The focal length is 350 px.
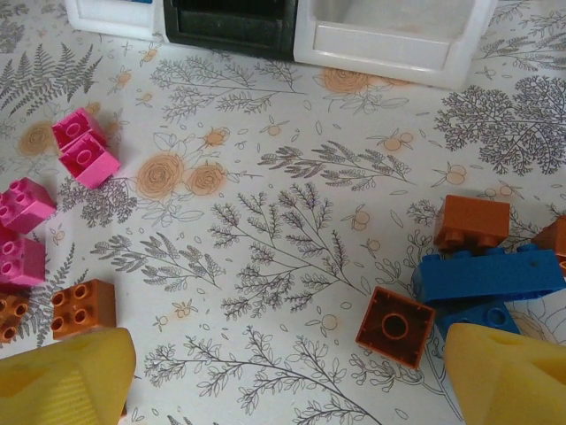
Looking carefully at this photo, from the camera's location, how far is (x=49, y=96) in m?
0.344

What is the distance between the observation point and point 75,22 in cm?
33.3

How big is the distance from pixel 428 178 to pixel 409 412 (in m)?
0.139

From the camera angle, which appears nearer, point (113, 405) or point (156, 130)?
point (113, 405)

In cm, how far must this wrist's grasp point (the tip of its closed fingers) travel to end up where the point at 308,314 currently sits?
11.9

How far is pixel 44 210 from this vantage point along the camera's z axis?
0.275 metres

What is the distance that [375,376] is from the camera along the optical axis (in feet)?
0.618

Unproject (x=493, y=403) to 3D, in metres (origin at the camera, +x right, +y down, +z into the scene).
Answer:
(0.045, 0.041, 0.074)

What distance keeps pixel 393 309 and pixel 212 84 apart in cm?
23.7

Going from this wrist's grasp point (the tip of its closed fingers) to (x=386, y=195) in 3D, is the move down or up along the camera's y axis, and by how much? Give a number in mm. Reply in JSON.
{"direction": "up", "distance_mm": 47}

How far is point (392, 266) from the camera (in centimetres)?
21.0

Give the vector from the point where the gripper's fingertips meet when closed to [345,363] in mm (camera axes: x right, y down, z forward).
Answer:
(33, 50, 101)

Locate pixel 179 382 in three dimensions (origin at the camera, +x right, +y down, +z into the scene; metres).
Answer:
(-0.065, 0.103, 0.208)

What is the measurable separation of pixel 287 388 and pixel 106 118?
276 mm

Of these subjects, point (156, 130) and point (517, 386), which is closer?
point (517, 386)

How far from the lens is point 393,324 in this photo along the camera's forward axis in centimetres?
18.0

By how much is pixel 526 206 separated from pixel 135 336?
0.260 metres

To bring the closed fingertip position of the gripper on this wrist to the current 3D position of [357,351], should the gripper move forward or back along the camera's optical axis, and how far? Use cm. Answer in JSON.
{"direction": "forward", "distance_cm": 10.2}

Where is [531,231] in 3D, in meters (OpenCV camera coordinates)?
(0.146, 0.011, 0.202)

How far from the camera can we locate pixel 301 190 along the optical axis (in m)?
0.244

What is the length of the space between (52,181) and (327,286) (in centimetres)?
25.4

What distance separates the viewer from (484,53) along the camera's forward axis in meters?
0.259

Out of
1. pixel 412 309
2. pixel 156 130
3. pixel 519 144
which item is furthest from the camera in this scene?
pixel 156 130

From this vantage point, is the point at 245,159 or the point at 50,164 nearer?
the point at 245,159

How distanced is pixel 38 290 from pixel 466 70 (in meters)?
0.335

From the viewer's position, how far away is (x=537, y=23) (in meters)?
0.261

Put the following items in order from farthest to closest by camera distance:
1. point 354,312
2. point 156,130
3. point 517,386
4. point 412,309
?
point 156,130 → point 354,312 → point 412,309 → point 517,386
